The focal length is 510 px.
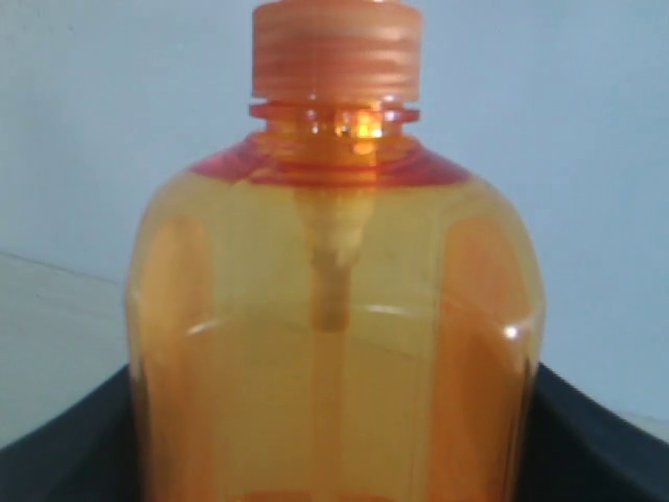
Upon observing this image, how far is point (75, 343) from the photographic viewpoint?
1.591 ft

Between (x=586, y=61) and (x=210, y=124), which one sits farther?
(x=210, y=124)

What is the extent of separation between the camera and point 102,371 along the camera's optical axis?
461mm

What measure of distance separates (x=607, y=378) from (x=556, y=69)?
313mm

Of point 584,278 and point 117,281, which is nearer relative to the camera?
point 584,278

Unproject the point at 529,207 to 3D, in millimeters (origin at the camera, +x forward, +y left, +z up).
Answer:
(450, -171, 18)

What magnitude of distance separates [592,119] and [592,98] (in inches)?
0.65

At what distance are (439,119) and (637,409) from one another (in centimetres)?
36.7

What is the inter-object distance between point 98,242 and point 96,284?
50 millimetres

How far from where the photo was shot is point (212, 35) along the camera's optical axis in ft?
1.430

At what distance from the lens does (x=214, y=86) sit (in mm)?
457

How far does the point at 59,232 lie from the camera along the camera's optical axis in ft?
1.854

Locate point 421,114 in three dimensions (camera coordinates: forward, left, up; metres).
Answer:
(0.430, -0.074, 0.095)

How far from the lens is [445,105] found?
0.423m

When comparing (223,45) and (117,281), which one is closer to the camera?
(223,45)

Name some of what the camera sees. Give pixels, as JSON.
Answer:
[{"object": "bottle", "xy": [335, 315]}]

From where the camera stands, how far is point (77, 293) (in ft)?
1.818

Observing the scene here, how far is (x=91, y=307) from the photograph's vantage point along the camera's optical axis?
0.537m
